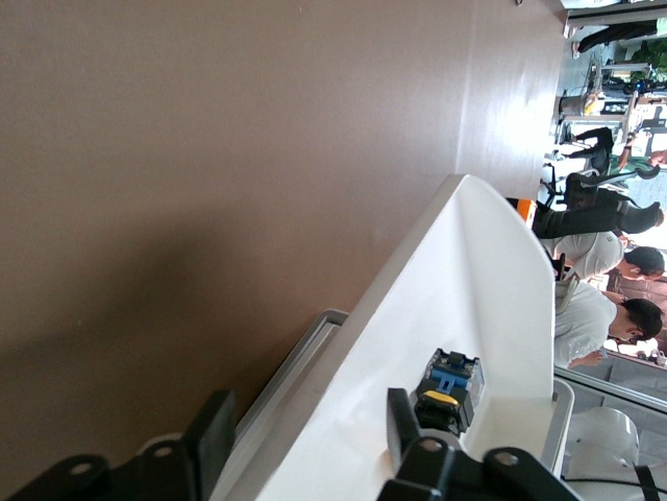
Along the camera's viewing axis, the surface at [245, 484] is 14.4cm out.
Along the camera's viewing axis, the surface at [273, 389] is 45.5cm out.
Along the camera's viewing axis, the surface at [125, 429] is 33.1cm out.
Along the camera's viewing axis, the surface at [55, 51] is 24.2cm out.
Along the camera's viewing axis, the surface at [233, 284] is 39.2cm out.
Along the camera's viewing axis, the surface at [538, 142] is 129.3cm out.
